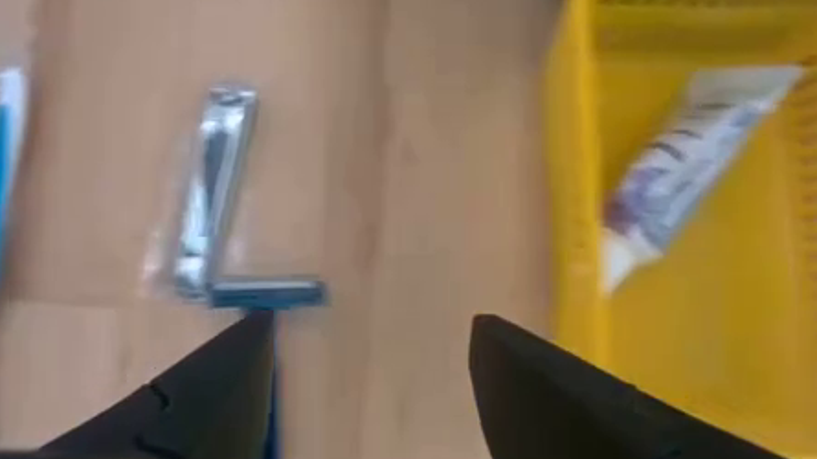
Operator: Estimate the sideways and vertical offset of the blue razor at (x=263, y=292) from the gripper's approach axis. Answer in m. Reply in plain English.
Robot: Aligning the claw with the blue razor at (x=263, y=292) in the gripper's frame takes 0.033 m to the left and 0.039 m down.
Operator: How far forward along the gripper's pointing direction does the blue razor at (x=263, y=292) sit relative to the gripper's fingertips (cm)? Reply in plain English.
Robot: Counting only the direction the gripper points, the blue razor at (x=263, y=292) is ahead of the jaw tips by 9.5 cm.
